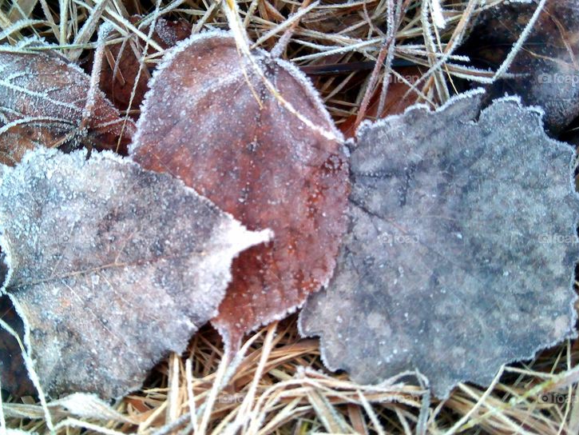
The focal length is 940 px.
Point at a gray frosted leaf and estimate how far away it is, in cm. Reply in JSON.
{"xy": [453, 245], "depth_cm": 20.7}
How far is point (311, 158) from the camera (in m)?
0.206
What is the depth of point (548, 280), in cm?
20.6
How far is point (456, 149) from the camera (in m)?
0.208
